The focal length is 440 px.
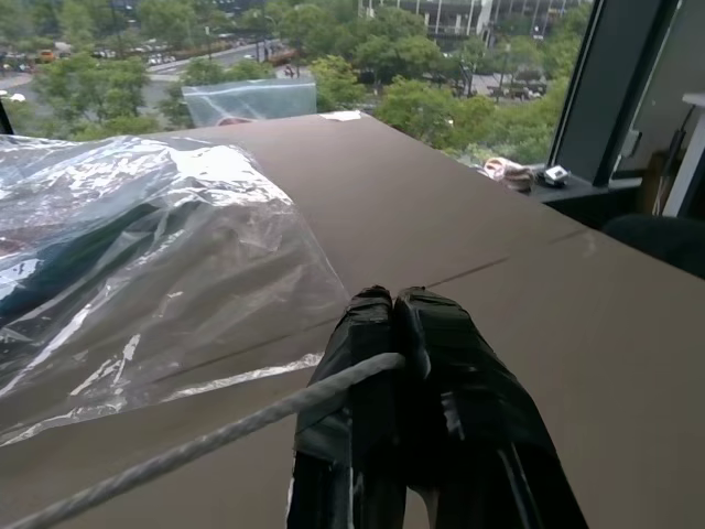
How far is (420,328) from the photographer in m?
0.072

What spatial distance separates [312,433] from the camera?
0.056m

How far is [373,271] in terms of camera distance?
0.308 m

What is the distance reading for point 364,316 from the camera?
7.8 centimetres

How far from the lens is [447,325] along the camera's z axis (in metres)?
0.074

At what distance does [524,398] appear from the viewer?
63mm
